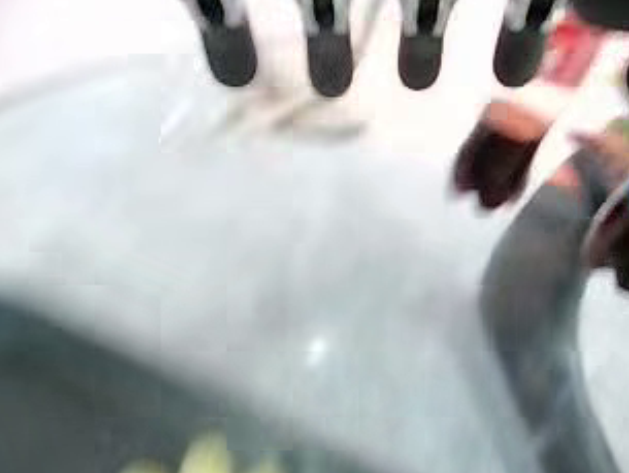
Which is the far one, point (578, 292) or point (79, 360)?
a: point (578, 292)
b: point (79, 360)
a
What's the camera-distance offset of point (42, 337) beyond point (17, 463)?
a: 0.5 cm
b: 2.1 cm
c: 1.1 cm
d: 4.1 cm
d
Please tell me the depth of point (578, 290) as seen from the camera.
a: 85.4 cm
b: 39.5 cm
b
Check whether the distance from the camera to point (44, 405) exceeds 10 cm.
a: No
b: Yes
b
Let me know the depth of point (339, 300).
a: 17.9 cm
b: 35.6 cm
b
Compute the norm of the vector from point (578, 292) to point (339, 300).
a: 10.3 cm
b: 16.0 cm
b
